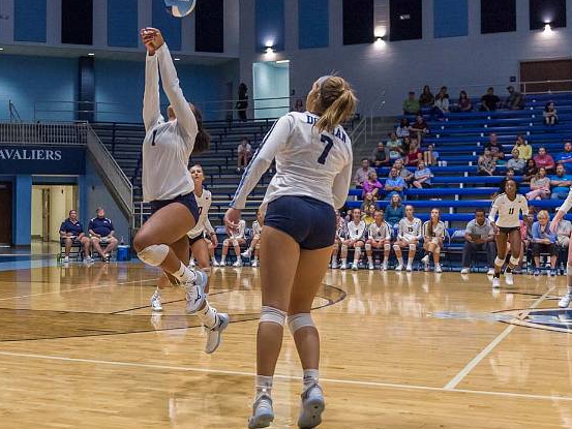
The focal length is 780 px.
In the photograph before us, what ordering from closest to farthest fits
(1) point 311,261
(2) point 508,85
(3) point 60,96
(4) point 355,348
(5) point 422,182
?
(1) point 311,261, (4) point 355,348, (5) point 422,182, (2) point 508,85, (3) point 60,96

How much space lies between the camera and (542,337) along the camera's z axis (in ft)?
22.7

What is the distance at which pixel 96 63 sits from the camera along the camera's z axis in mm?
29426

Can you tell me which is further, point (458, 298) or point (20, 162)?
point (20, 162)

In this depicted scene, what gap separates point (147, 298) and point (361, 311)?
10.4 feet

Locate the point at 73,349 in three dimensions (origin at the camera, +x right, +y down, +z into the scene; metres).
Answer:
(-1.72, 1.10, 6.42)

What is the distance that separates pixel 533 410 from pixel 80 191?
24449 mm

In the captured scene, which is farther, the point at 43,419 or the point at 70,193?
the point at 70,193

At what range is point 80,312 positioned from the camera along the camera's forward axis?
8981 mm

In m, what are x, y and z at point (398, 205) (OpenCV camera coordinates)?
(2.49, -0.21, 17.13)

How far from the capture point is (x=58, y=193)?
103 feet

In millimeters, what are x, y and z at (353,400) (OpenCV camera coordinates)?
(398, 1101, 4596)

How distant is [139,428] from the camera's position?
13.2 ft

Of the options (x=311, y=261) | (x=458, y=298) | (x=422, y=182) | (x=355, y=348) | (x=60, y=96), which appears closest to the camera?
(x=311, y=261)

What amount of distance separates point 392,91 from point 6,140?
12603mm

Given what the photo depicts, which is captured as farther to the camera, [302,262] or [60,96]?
[60,96]

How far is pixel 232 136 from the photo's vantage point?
25016 mm

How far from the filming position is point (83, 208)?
27112mm

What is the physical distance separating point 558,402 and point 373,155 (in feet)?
55.9

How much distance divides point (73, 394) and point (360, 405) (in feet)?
5.70

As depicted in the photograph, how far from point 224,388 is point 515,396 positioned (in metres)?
1.80

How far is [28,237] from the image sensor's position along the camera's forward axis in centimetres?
2782

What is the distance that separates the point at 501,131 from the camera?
21100 millimetres
